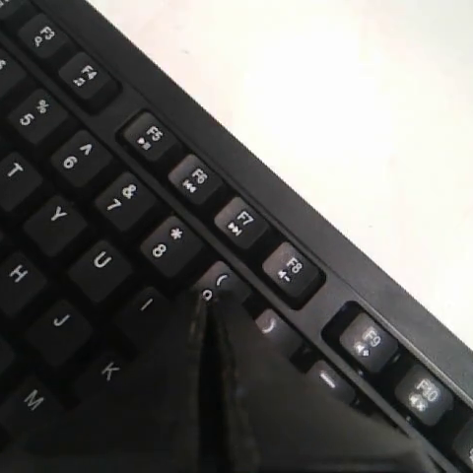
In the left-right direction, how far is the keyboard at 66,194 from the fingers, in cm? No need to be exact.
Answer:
4 centimeters to the left
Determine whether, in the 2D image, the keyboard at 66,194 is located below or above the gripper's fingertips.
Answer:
above
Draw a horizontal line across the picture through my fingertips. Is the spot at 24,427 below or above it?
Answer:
below
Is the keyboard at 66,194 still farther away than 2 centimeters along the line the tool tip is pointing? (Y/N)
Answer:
Y
